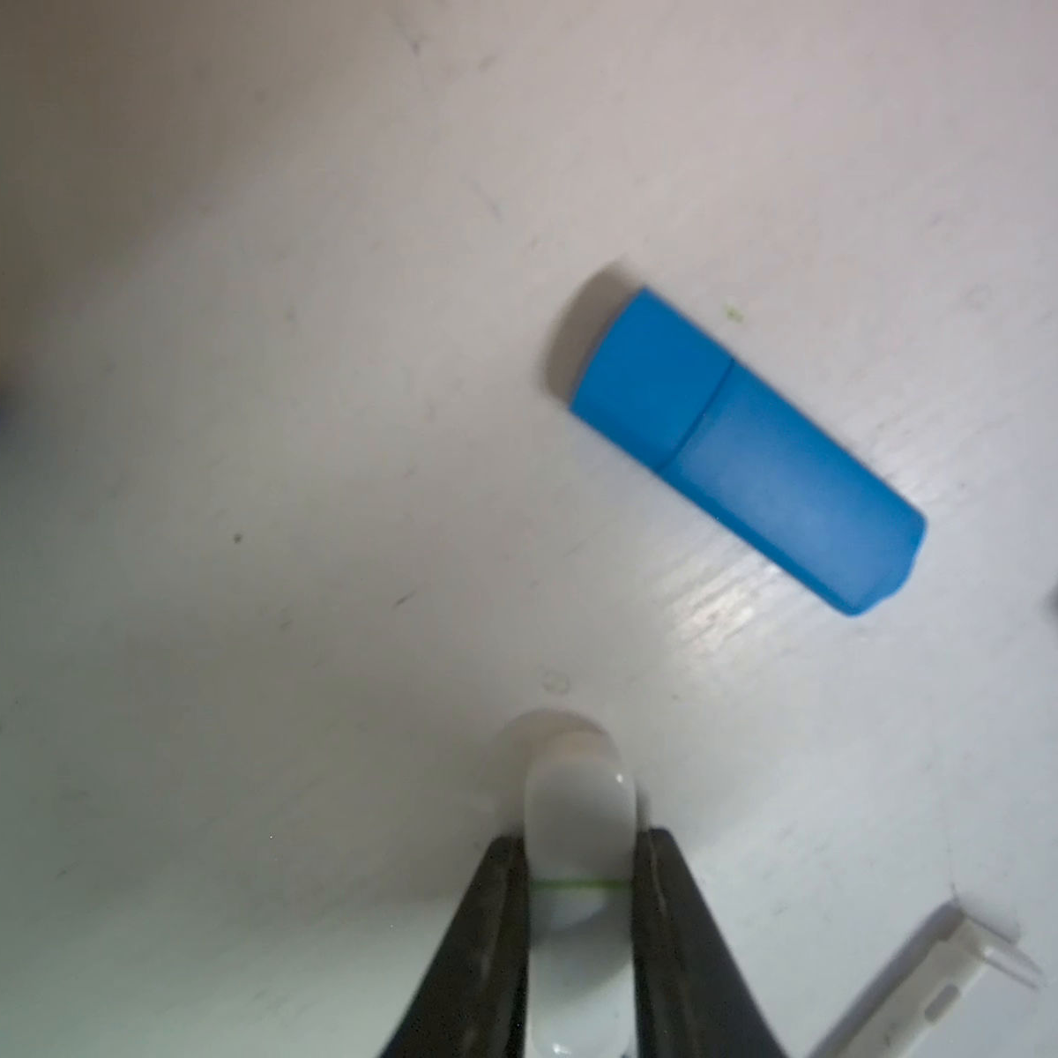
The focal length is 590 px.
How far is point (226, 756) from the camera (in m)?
0.084
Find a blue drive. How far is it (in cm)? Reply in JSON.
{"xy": [666, 394], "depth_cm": 6.8}
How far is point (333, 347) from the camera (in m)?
0.070
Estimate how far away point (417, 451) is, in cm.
7.5
